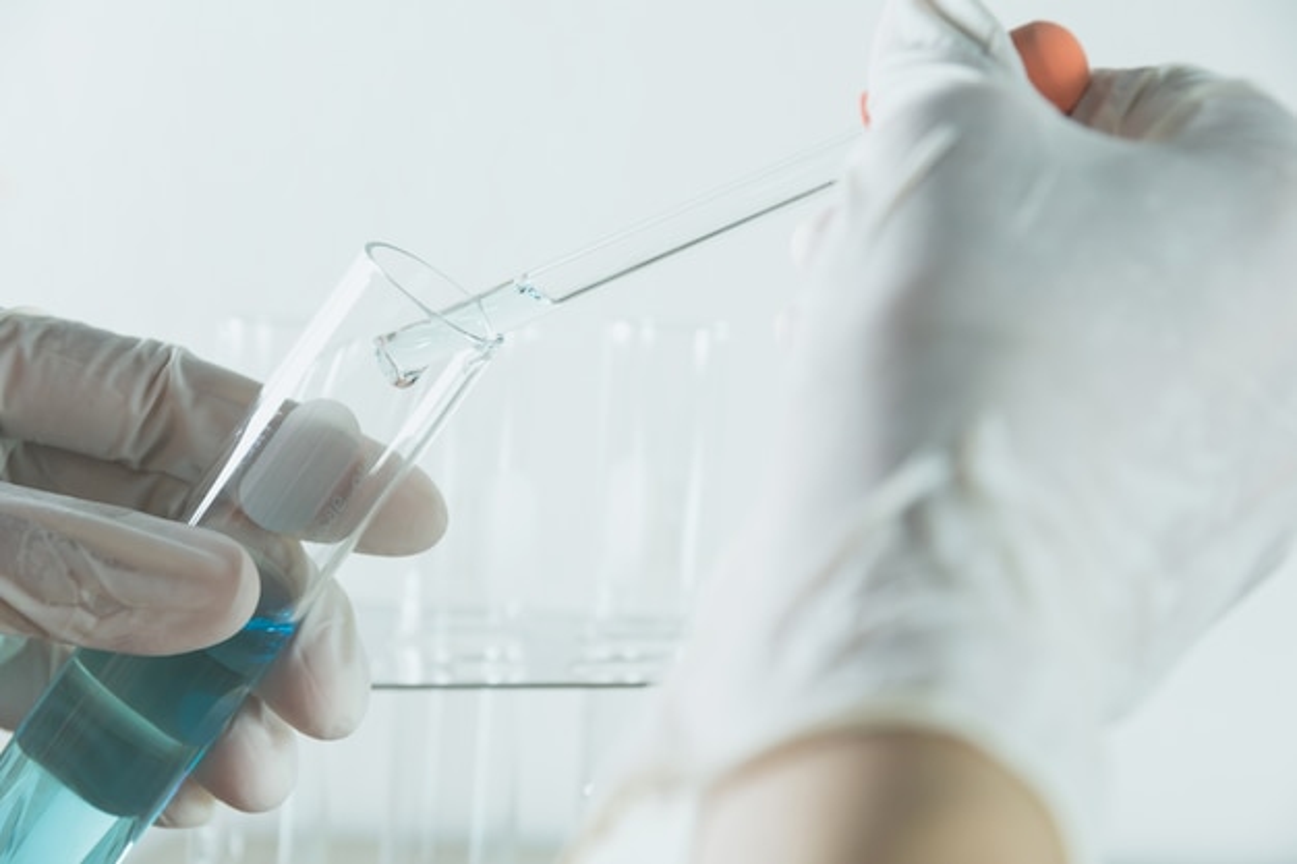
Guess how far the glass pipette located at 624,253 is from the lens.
13.4 inches

